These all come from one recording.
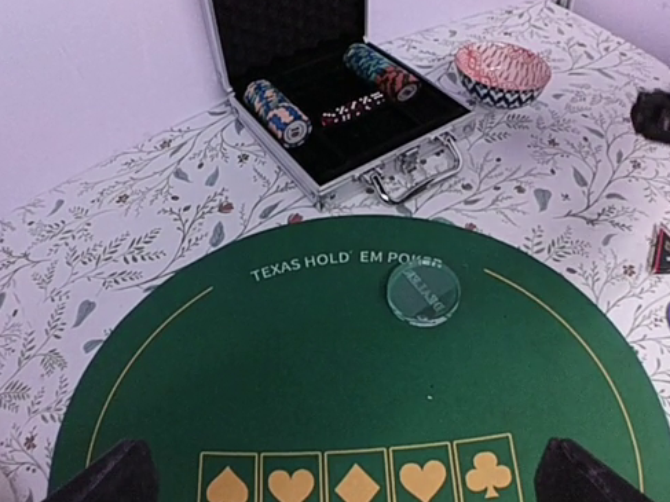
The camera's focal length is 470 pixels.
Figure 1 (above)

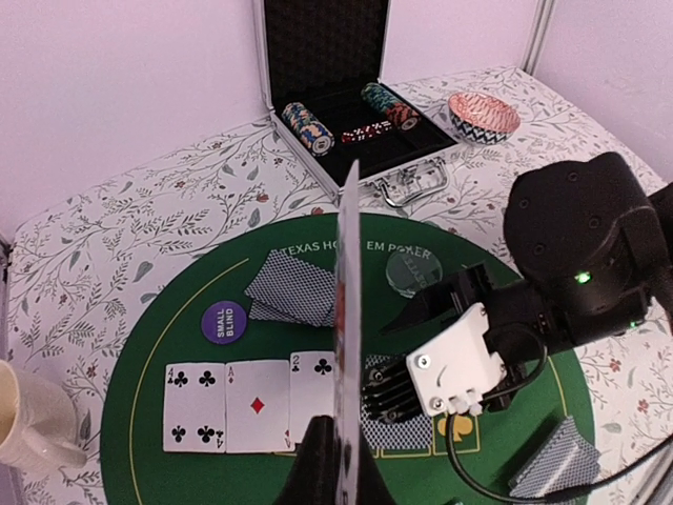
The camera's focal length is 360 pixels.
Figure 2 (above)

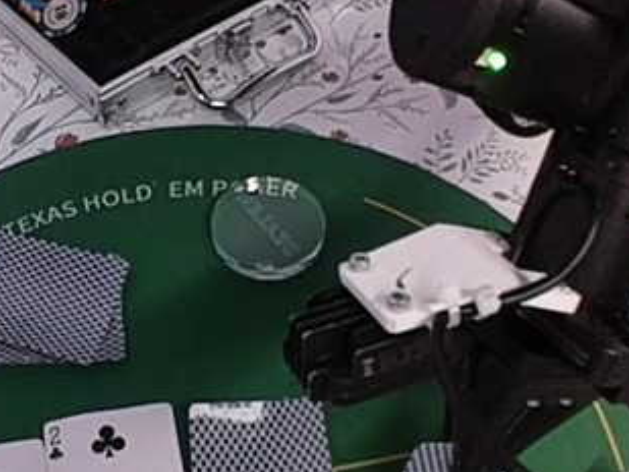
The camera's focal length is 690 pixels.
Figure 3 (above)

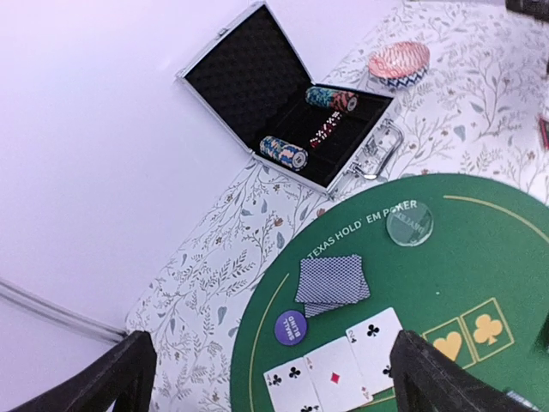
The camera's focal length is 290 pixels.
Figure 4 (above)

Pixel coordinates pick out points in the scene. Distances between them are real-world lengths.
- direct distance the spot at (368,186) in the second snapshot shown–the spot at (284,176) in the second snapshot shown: 116 mm
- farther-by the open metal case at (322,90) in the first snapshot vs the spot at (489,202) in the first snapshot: 101 mm
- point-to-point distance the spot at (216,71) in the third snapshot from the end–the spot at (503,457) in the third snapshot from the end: 575 mm
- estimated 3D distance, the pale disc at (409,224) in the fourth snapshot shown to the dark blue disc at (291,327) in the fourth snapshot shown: 198 mm
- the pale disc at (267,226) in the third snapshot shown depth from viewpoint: 363 mm
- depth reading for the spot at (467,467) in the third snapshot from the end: 255 mm
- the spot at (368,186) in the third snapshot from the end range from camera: 433 mm
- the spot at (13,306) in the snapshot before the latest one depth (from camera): 325 mm
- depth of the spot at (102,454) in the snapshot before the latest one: 288 mm
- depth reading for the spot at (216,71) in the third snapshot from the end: 451 mm
